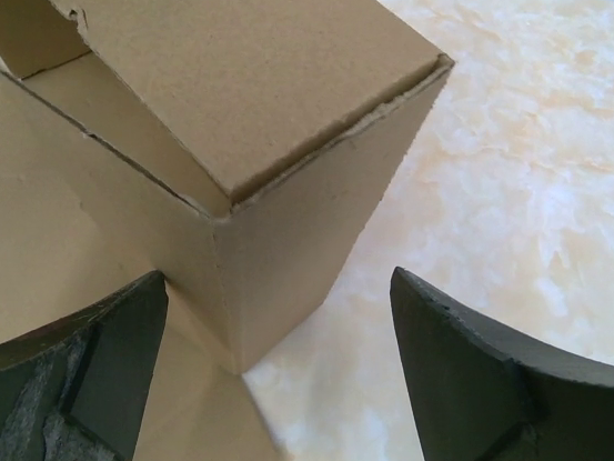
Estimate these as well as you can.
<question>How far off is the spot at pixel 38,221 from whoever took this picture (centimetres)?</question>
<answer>That's 26.0 centimetres.</answer>
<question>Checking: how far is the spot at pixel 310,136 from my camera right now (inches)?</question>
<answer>The camera is 3.2 inches from the spot at pixel 310,136.</answer>
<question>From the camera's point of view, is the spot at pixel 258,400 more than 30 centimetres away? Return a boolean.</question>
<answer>false</answer>
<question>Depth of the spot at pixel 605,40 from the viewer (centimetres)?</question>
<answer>36.1 centimetres from the camera.</answer>
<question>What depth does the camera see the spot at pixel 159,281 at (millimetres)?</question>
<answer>About 137 millimetres.</answer>
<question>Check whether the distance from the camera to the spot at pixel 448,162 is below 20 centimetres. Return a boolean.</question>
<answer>false</answer>
